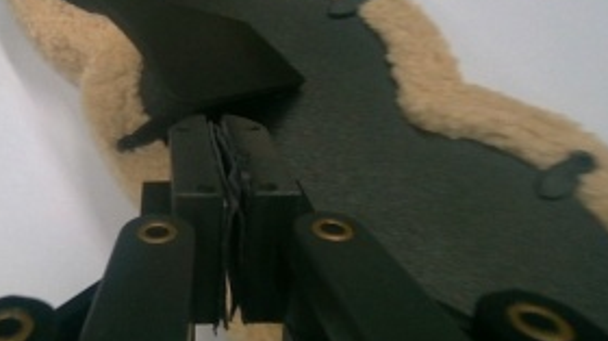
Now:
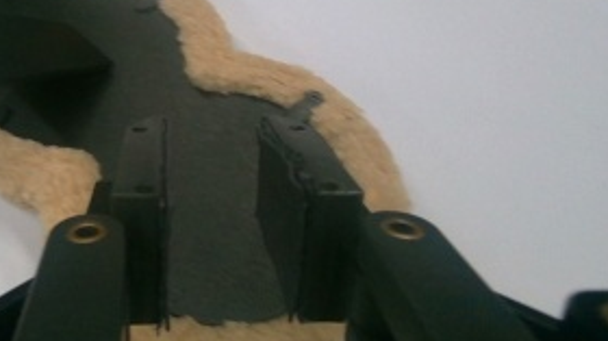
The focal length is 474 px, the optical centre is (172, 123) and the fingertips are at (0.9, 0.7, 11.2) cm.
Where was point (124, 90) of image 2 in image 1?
[320, 116]
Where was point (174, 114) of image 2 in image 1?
[387, 156]
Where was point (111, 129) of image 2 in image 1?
[304, 162]
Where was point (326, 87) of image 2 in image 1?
[602, 149]
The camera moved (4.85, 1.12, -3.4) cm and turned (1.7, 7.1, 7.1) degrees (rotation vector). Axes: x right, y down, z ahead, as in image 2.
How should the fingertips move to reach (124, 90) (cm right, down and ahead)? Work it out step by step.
In image 1: (320, 116)
Lens distortion: small
Without the rotation = (320, 116) rotated by (-1.7, -7.1, -7.1) degrees = (257, 116)
Disparity in x = 257 − 124 = 133 px
Pixels from centre = 257 − 172 = 85 px
Depth = (focal length × move right − pixels from centre × move ahead) ÷ disparity = (474 × 4.85 − 85 × (-3.4)) ÷ 133 = (2298.9 − (-289)) ÷ 133 = 2587.9 ÷ 133 = 19.5 cm
Right of the camera = (x − centre x) × depth ÷ focal length = (124 − 172) × 19.5 ÷ 474 = -2.0 cm
Down from the camera = (y − centre y) × depth ÷ focal length = (90 − 123) × 19.5 ÷ 474 = -1.4 cm
From the fingertips = (right, down, depth) − fingertips = (-2.0, -1.4, 19.5) − (0.9, 0.7, 11.2) = (-2.9, -2.1, 8.3) cm
Between the fingers? no
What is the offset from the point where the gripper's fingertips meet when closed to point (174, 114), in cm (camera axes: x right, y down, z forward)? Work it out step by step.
In image 1: (387, 156)
Lens distortion: small
Without the rotation = (387, 156) rotated by (-1.7, -7.1, -7.1) degrees = (323, 146)
Disparity in x = 323 − 174 = 149 px
Pixels from centre = 323 − 172 = 151 px
Depth = (focal length × move right − pixels from centre × move ahead) ÷ disparity = (474 × 4.85 − 151 × (-3.4)) ÷ 149 = (2298.9 − (-513.4)) ÷ 149 = 2812.3 ÷ 149 = 18.9 cm
Right of the camera = (x − centre x) × depth ÷ focal length = (174 − 172) × 18.9 ÷ 474 = 0.1 cm
Down from the camera = (y − centre y) × depth ÷ focal length = (114 − 123) × 18.9 ÷ 474 = -0.4 cm
From the fingertips = (right, down, depth) − fingertips = (0.1, -0.4, 18.9) − (0.9, 0.7, 11.2) = (-0.8, -1.1, 7.7) cm
Between the fingers? no
